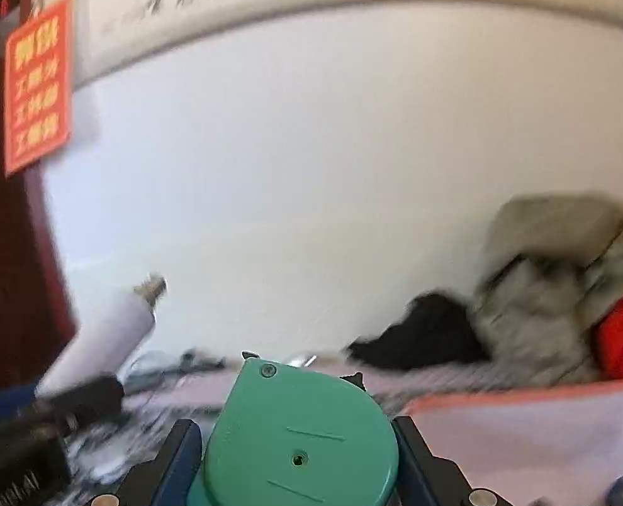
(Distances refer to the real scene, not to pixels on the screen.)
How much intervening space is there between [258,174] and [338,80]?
0.29 m

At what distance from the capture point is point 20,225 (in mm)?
1115

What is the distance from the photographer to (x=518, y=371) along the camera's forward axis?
19.92 inches

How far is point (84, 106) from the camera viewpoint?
0.91m

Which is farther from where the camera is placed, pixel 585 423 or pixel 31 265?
pixel 31 265

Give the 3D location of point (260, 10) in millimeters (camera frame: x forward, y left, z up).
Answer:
(818, 113, 611)

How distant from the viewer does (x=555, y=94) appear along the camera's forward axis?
0.76 metres

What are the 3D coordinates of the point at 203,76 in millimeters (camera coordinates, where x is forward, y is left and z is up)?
(866, 255, 450)

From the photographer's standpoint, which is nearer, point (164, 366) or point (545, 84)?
point (545, 84)

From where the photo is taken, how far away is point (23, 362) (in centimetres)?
123.8

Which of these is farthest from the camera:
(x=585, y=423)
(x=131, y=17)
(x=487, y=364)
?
(x=131, y=17)

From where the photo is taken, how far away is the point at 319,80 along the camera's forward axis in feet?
2.75

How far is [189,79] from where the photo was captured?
0.87m

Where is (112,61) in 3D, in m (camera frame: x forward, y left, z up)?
(0.878, 0.528, 0.562)

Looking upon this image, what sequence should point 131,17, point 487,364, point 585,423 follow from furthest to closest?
point 131,17, point 487,364, point 585,423

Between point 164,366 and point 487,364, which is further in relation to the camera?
point 164,366

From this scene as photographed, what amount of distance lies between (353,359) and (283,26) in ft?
2.67

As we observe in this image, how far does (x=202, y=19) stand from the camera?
0.84 metres

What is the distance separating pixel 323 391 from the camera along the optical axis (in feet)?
0.35

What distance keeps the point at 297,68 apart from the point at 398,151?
30.1 cm

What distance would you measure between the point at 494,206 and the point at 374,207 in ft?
0.94

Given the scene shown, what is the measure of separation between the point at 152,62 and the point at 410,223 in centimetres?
77.0

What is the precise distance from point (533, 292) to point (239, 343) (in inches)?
27.91
